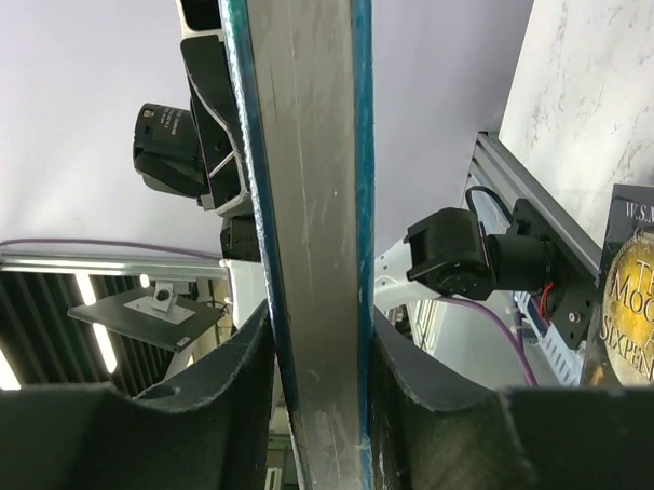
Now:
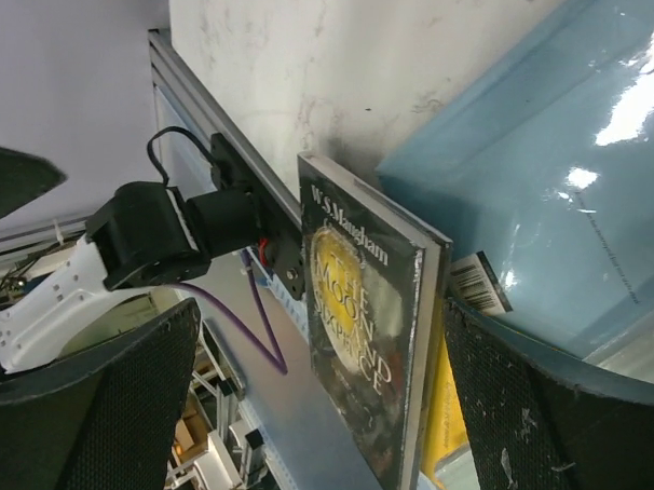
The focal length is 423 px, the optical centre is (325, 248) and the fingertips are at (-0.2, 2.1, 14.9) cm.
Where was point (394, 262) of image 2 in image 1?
out of view
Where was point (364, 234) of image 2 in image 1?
out of view
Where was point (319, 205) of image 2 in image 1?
[633, 218]
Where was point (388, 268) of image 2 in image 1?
out of view
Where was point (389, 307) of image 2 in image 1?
out of view
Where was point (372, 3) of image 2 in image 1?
out of view
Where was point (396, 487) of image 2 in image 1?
out of view
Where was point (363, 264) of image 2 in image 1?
out of view
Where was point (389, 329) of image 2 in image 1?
out of view
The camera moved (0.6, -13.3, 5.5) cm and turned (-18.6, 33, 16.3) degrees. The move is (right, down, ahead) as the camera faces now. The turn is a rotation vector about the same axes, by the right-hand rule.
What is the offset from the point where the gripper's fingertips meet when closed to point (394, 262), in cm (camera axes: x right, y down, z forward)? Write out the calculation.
In image 1: out of view, so can't triangulate
Depth by eye ≈ 20.9 cm
Right of the camera = (x - centre x) · depth / focal length = (394 - 325) · 20.9 / 423 = 3.4 cm
Down from the camera = (y - centre y) · depth / focal length = (262 - 248) · 20.9 / 423 = 0.7 cm
From the fingertips = (right, down, depth) - fingertips = (3.4, 0.7, 20.9) - (-0.2, 2.1, 14.9) = (3.6, -1.4, 6.0) cm
Between the fingers? no
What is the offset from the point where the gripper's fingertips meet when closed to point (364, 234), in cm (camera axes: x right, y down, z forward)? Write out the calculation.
In image 1: out of view, so can't triangulate
Depth by eye ≈ 23.0 cm
Right of the camera = (x - centre x) · depth / focal length = (364 - 325) · 23.0 / 423 = 2.1 cm
Down from the camera = (y - centre y) · depth / focal length = (234 - 248) · 23.0 / 423 = -0.8 cm
From the fingertips = (right, down, depth) - fingertips = (2.1, -0.8, 23.0) - (-0.2, 2.1, 14.9) = (2.3, -2.9, 8.1) cm
Between the fingers? no
